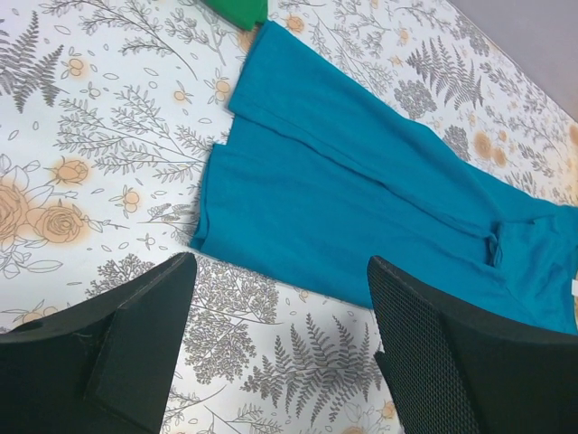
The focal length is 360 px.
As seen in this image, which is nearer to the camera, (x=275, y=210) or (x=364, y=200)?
(x=275, y=210)

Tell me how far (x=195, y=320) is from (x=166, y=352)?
17.6cm

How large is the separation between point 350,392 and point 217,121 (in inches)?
11.36

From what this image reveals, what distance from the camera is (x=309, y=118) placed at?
358 millimetres

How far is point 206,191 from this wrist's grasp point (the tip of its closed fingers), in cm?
16.4

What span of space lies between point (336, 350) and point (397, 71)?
13.23 inches

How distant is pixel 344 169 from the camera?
373 millimetres

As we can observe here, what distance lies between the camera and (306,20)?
0.377 m

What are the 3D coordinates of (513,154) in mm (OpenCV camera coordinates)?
(355, -101, 538)

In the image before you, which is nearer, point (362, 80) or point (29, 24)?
point (29, 24)

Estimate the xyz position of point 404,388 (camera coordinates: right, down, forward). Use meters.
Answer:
(0.036, 0.050, 0.104)

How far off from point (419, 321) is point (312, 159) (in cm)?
27.7

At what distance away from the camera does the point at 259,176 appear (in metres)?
0.324

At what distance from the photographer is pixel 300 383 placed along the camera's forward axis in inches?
12.72

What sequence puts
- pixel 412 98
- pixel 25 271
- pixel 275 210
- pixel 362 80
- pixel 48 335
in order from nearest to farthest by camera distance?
pixel 48 335 → pixel 25 271 → pixel 275 210 → pixel 362 80 → pixel 412 98

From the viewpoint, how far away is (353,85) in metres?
0.379

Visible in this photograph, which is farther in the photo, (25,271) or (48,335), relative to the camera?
(25,271)

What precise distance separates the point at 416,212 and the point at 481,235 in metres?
0.114

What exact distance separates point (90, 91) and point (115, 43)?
4.7 cm

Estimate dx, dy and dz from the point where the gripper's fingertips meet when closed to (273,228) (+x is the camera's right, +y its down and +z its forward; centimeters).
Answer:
(-0.7, -1.1, 17.5)

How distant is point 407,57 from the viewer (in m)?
0.448

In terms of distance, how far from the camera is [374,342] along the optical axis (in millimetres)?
368

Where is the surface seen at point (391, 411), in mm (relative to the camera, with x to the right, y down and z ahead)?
(115, 201, 368)

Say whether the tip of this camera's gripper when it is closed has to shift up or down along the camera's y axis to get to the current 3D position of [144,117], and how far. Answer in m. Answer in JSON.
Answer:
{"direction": "up", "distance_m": 0.102}

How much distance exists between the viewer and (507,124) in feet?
1.768

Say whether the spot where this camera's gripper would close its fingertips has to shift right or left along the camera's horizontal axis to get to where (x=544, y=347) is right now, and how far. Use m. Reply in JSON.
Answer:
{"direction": "right", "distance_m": 0.038}

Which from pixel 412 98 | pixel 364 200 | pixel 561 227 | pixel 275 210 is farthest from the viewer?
pixel 561 227
